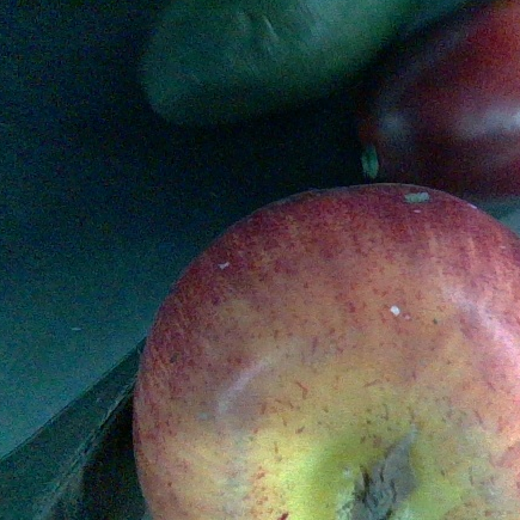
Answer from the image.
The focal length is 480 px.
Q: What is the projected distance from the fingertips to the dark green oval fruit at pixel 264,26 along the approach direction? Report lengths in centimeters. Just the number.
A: 6.2
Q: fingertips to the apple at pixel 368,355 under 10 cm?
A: yep
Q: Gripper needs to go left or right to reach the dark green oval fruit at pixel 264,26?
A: left
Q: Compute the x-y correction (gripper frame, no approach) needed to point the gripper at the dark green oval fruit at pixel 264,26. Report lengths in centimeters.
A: left by 2.3, up by 5.5
